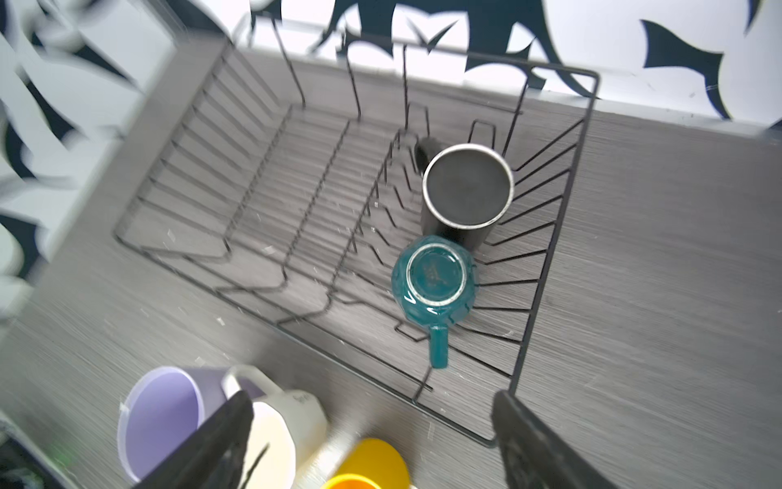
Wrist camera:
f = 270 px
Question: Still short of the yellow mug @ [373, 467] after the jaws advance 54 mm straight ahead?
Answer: yes

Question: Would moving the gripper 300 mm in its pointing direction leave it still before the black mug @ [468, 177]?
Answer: no

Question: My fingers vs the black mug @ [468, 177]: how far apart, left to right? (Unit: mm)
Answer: 84 mm to the right

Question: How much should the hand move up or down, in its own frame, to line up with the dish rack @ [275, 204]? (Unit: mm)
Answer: 49 mm down

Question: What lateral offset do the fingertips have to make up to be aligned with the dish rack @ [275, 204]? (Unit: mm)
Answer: 161 mm to the left

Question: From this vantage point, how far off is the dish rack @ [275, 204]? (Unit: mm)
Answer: about 428 mm

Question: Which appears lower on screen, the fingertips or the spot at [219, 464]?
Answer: the spot at [219, 464]

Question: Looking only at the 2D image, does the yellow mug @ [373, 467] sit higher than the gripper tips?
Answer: no

